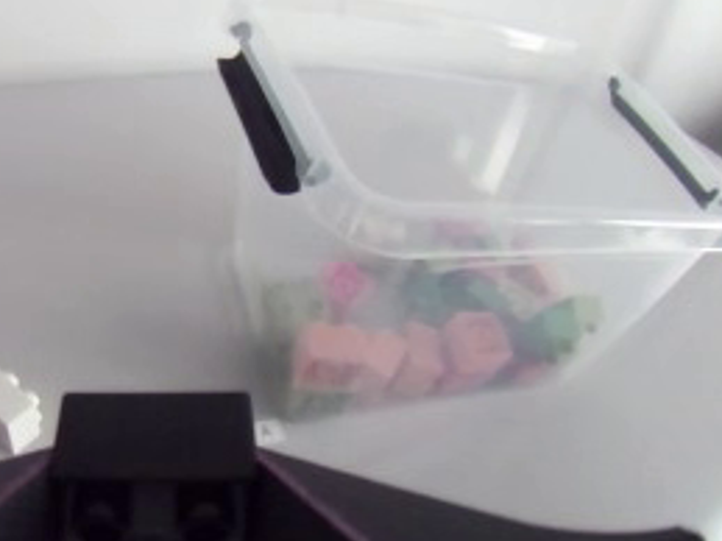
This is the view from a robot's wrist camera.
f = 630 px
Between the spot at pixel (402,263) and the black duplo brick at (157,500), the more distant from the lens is the spot at pixel (402,263).
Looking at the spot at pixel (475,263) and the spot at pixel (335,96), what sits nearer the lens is the spot at pixel (475,263).
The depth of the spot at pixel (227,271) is 41.1 centimetres.
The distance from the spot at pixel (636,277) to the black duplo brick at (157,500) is 31.3 centimetres.
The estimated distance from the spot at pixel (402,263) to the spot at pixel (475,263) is 3.6 centimetres.
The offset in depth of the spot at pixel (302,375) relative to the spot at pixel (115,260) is -7.7 centimetres.
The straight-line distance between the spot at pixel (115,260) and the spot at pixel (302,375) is 16.2 centimetres.
